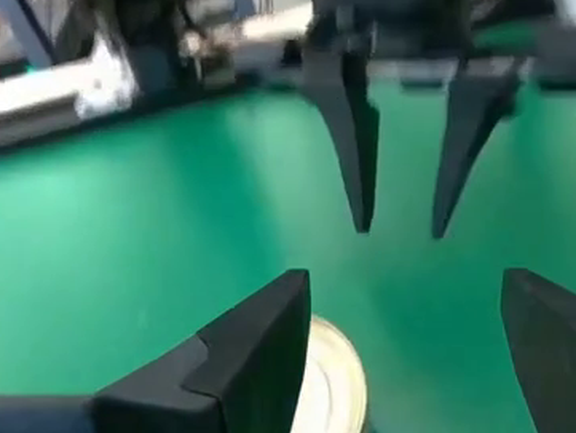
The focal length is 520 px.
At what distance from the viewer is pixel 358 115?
25.4 cm

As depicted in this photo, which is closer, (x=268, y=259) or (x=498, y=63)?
(x=498, y=63)

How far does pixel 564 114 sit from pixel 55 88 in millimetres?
500

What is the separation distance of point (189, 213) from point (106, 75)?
244 millimetres

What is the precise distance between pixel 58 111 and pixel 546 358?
53.5 cm

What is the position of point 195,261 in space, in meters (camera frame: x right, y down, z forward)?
(-0.057, 0.028, 0.344)

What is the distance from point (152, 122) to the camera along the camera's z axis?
1.641 ft

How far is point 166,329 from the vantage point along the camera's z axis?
306 millimetres

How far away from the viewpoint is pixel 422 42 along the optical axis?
0.743 feet

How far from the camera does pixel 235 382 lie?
0.210 feet

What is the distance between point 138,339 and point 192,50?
295 millimetres

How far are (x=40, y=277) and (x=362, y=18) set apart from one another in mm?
273

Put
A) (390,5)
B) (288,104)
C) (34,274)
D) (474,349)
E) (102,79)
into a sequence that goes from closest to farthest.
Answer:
(390,5) < (474,349) < (34,274) < (288,104) < (102,79)

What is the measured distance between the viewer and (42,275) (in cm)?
36.9

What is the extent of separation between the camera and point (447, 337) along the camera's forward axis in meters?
0.253

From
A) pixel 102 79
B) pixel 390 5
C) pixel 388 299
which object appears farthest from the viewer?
pixel 102 79

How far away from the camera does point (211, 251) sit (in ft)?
1.137

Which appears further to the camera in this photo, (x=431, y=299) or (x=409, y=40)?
(x=431, y=299)

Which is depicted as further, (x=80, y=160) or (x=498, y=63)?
(x=80, y=160)

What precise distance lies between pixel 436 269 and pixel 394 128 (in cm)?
15.1

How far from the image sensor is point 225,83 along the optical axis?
497 millimetres

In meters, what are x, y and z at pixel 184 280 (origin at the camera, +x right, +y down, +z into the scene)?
(-0.062, 0.039, 0.332)

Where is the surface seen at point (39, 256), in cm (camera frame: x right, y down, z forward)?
(-17.0, 2.7, 38.6)
